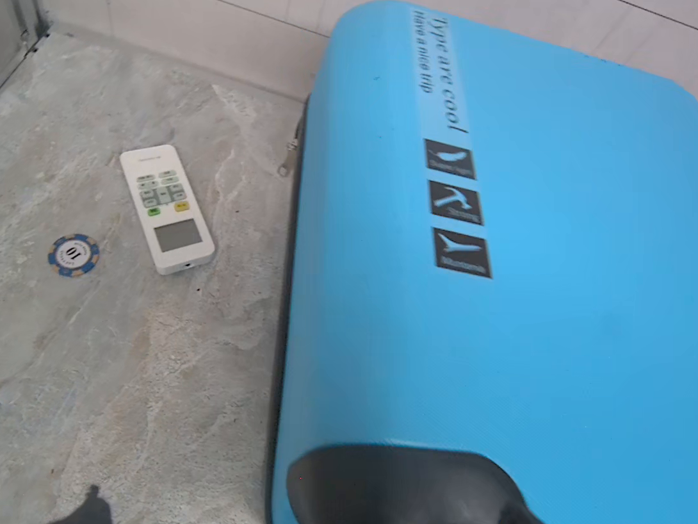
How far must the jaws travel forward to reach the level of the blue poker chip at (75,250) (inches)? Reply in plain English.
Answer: In the pointing direction, the distance still to close between the jaws and the blue poker chip at (75,250) is 11.4 in.
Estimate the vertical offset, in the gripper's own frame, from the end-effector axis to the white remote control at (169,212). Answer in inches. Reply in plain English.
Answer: The TCP, moving up or down in the tool frame to center on the white remote control at (169,212), needs to go 1.8 in down.
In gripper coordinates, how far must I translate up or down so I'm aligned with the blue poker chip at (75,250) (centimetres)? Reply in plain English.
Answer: The up/down move of the end effector in its own frame that lines it up with the blue poker chip at (75,250) is 6.7 cm down.
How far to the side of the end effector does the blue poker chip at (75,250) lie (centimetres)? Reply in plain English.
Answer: The arm's lateral step to align the jaws with the blue poker chip at (75,250) is 19.8 cm to the left.
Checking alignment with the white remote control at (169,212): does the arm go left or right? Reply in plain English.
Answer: The side of the gripper that the white remote control at (169,212) is on is the left.
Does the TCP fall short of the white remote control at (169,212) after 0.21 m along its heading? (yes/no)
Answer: Yes
